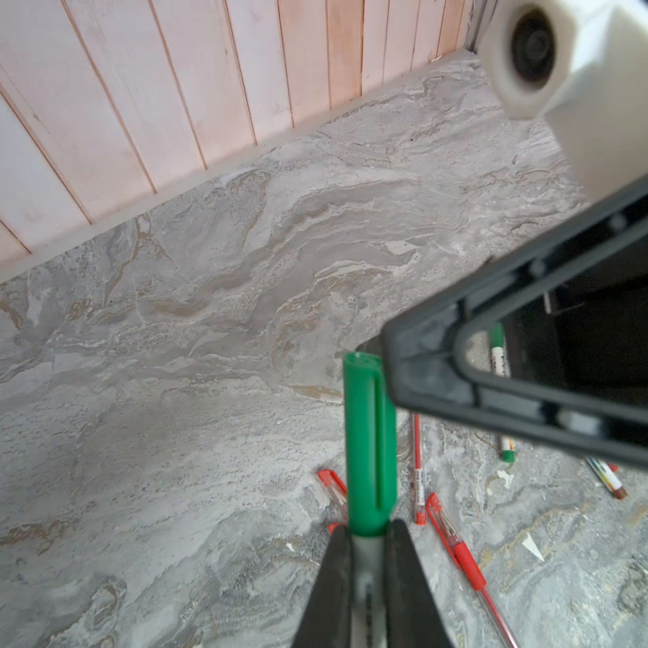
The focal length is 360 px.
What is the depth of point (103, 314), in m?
0.335
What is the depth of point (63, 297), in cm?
33.9
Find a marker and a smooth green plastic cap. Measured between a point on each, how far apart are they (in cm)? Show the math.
Marker: pixel (366, 566), depth ≈ 8.0 cm
Smooth green plastic cap: pixel (368, 438), depth ≈ 7.8 cm
Offset in the image plane ≈ 2.7 cm
Depth offset = 8.0 − 7.8 = 0.2 cm
Straight-line distance = √(offset in the image plane² + depth offset²) = √(2.7² + 0.2²) = 2.7 cm
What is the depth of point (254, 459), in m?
0.288
